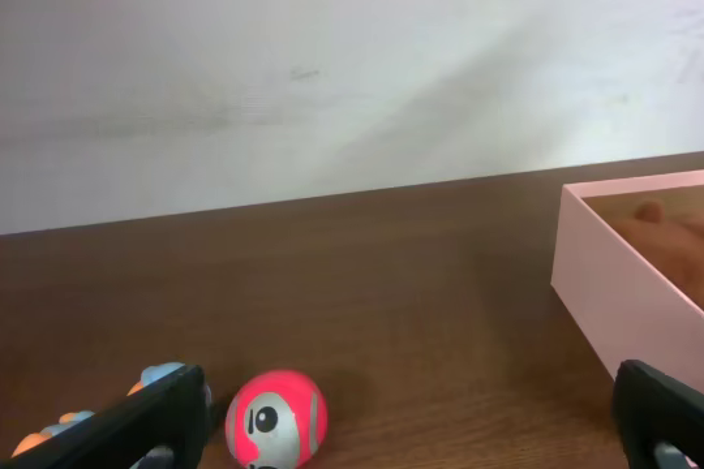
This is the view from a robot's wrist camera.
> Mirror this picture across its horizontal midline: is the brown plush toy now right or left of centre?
right
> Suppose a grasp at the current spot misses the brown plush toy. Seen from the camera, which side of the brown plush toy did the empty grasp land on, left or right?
left
